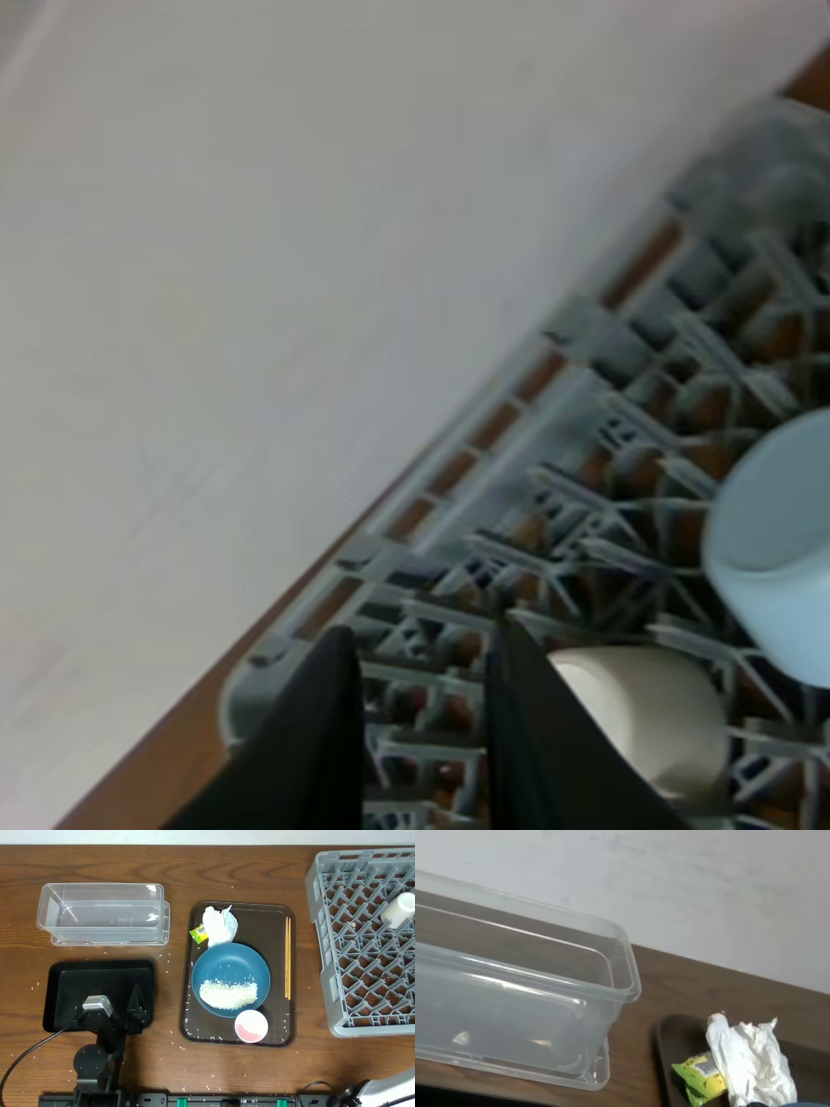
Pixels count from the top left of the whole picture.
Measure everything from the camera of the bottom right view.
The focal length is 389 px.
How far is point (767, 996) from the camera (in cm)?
60.3
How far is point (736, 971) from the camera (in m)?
0.65
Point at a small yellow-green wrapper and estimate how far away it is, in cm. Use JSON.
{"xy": [699, 1076], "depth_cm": 34.5}
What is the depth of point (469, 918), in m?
0.38
